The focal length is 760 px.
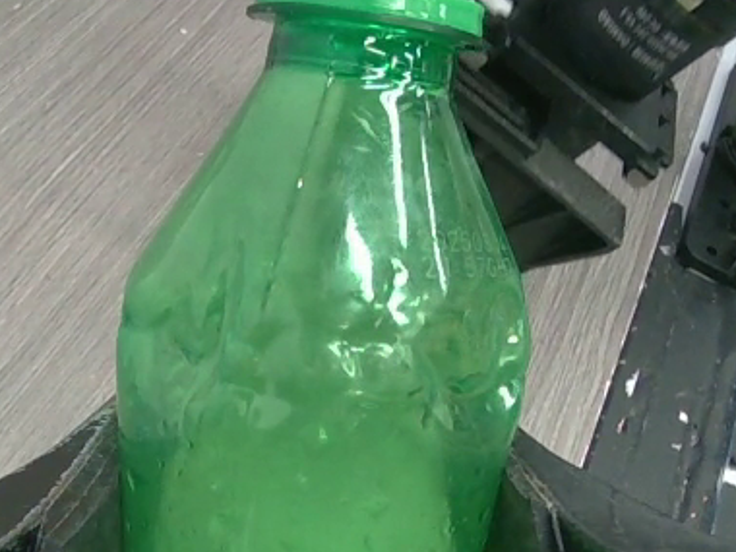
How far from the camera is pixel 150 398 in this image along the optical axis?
0.097 meters

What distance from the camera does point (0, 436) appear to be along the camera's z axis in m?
0.286

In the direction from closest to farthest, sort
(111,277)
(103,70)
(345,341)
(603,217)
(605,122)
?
(345,341) < (605,122) < (603,217) < (111,277) < (103,70)

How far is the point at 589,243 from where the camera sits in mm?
298

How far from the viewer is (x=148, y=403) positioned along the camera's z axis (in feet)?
0.320

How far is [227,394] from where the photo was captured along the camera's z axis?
9.1 cm

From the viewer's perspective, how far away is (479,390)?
98 millimetres

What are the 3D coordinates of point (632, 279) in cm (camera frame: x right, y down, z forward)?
(13.9, 0.2, 41.2)

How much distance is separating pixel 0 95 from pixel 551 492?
37.1cm

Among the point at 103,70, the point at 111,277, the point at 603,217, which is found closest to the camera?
the point at 603,217

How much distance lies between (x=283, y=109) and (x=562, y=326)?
30.8cm

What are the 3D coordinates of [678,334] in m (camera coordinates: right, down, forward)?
(0.159, 0.030, 0.398)

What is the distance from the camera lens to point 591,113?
26.8 centimetres

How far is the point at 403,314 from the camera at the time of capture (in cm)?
9.2

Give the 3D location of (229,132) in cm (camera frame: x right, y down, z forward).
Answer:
(-1.9, -1.9, 10.3)

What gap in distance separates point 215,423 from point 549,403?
28.6 cm

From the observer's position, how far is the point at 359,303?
0.298 ft

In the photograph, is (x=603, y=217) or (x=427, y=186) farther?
(x=603, y=217)

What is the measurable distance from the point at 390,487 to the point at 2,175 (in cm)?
32.1

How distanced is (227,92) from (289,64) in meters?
0.332

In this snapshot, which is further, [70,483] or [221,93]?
[221,93]

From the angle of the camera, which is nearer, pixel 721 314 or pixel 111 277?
pixel 111 277

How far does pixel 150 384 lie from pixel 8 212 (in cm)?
28.3
